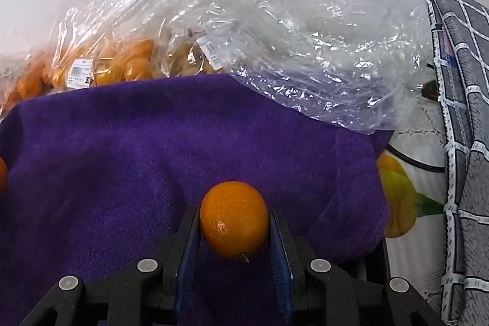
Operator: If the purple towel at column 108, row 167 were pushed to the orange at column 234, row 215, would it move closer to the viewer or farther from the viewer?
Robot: closer
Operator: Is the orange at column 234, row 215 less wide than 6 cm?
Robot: yes
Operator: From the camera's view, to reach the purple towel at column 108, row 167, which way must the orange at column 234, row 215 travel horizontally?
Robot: left
